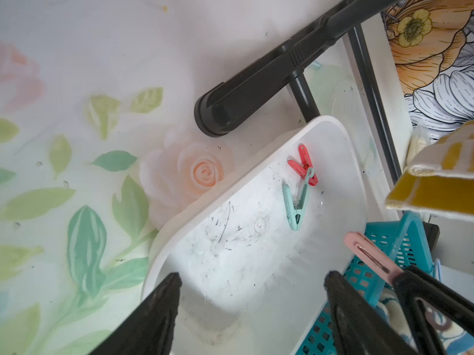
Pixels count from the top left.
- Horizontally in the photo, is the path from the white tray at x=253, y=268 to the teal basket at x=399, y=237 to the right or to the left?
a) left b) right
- b
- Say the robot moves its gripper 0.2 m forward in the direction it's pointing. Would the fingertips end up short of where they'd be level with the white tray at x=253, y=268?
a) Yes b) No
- b
